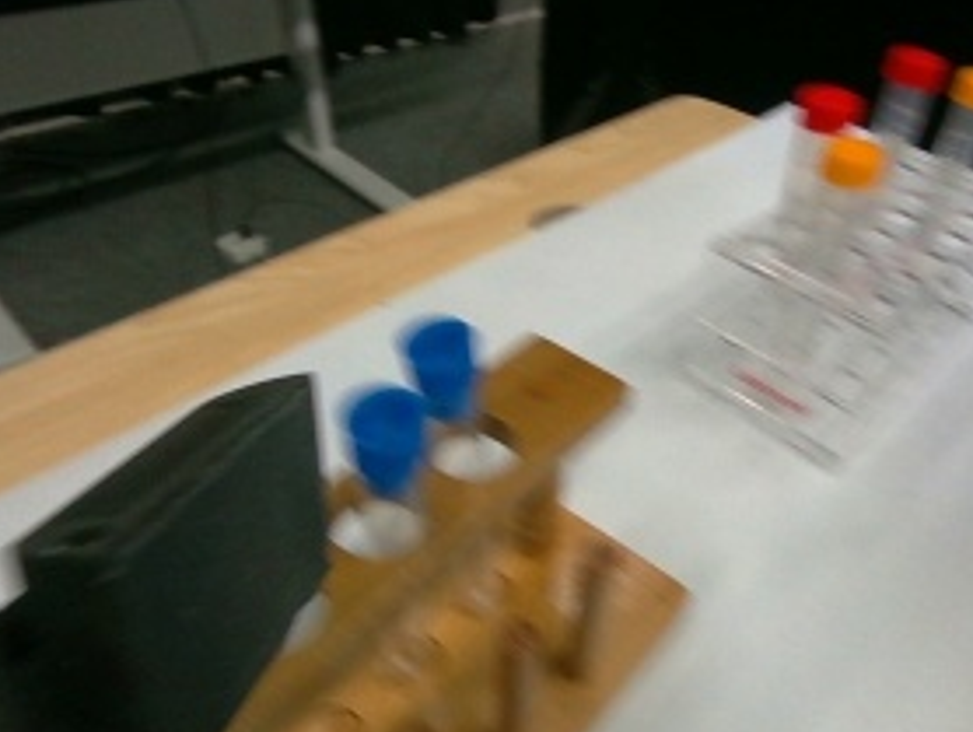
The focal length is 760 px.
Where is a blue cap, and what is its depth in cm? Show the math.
Pixel: (383, 418)
Edges: (386, 387), (386, 495)
Size in the image = 495 - 387 = 108 px
Physical size ~ 2.1 cm
Distance from the camera = focal length * physical size / size in the image = 760 * 2.1 / 108 = 14.8 cm
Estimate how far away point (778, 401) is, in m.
0.32
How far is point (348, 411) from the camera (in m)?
0.15
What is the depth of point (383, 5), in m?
2.22
